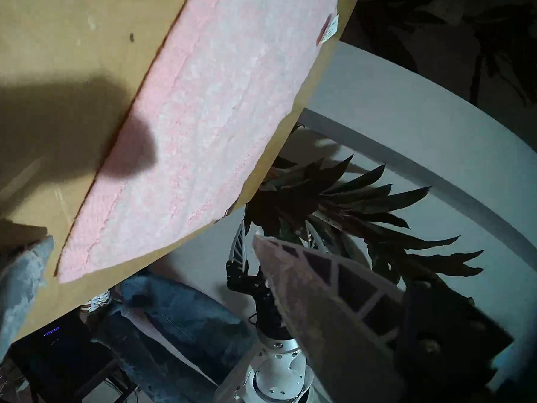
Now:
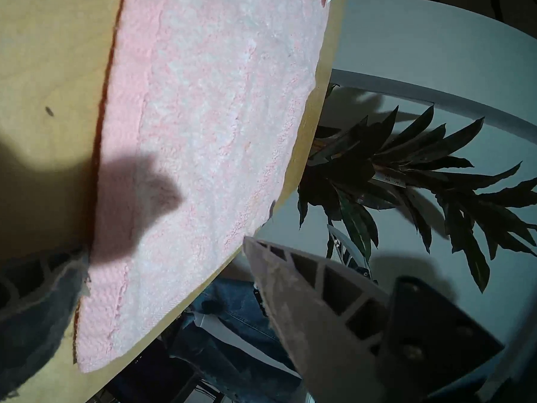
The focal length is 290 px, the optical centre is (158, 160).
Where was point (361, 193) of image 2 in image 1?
[301, 225]
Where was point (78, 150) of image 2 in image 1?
[134, 75]
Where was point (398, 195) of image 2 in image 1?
[333, 236]
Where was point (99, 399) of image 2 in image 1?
[7, 373]
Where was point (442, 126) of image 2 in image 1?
[389, 185]
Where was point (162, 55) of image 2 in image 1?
[208, 30]
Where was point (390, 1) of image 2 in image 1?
[372, 61]
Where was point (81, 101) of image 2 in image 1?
[150, 40]
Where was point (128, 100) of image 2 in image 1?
[177, 54]
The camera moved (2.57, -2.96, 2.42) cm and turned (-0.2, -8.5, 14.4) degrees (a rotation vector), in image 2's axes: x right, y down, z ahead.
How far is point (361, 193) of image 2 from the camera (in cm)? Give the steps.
Same point in image 1: (301, 225)
Lens distortion: too large to triangulate
Depth ~ 85.3 cm
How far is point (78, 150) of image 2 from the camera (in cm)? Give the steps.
Same point in image 1: (134, 75)
Lens distortion: small
Corrected for the turn = (134, 75) rotated by (0.2, 8.5, -14.4) degrees = (156, 78)
Shift in x = 156 - 78 = 78 px
Pixels from centre = 156 - 158 = -2 px
Depth = (focal length * move right - pixels from centre * move ahead) / shift = (290 * 2.57 - (-2) * 2.42) / 78 = (745.3 - (-4.84)) / 78 = 750.14 / 78 = 9.6 cm
